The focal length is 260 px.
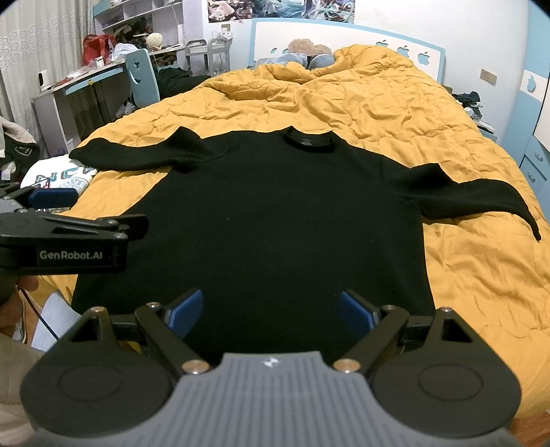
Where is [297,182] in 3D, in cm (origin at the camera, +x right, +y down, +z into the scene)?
(5.2, -9.9, 51.5)

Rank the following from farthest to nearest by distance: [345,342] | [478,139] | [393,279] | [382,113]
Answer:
1. [382,113]
2. [478,139]
3. [393,279]
4. [345,342]

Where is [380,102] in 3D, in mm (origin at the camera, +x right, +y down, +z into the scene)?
(394, -466, 792)

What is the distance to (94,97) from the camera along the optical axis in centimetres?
200.7

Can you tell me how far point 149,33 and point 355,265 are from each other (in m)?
2.83

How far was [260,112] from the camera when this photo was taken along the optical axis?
878mm

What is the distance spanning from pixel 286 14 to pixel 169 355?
2354 millimetres

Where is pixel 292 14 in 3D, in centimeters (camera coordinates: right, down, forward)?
(16.7, -176.9, 154.3)

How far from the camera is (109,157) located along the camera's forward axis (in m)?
0.59

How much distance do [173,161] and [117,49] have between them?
2.26 metres

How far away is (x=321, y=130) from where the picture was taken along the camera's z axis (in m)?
0.77

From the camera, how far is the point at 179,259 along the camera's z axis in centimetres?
34.4

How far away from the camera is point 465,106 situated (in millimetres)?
1383

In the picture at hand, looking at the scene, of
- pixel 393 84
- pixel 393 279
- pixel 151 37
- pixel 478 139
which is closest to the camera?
pixel 393 279

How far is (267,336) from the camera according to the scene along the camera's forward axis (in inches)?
10.64

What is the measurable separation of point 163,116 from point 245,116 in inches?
12.20

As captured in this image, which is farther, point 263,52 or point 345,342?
point 263,52

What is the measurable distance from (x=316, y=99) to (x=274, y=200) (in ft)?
1.95

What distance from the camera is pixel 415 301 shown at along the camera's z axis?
0.28 metres

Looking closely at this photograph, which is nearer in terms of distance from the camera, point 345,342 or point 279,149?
point 345,342

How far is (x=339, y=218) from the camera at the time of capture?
0.42 meters

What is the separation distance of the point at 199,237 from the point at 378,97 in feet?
2.75

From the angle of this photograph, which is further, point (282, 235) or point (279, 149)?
point (279, 149)
